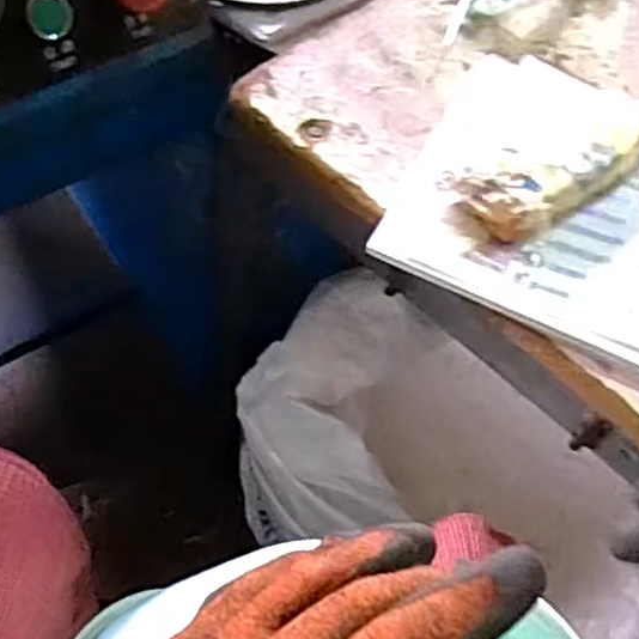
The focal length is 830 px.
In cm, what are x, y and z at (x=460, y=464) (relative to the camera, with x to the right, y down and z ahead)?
(12.2, 13.1, 76.0)

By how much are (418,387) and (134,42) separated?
1.220 feet

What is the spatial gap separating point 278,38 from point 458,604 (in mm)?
481

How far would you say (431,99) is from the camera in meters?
0.59

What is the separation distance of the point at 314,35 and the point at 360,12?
4.8 centimetres

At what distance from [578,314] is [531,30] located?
27.0 cm

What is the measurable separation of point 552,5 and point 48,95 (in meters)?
0.39

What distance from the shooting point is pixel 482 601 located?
21.5 cm

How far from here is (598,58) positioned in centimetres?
65.3

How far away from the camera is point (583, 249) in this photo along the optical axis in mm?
514

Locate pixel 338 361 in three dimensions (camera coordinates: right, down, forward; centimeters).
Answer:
(1.1, 3.4, 64.9)

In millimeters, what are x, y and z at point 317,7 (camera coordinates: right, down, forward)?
(-5, -230, 633)

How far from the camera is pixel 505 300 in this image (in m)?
0.49

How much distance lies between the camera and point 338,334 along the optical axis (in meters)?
0.65

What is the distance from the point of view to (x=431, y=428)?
2.464 feet

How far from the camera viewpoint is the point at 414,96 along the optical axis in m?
0.59

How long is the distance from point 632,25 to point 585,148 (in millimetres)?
207

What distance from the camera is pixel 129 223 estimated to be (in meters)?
1.02
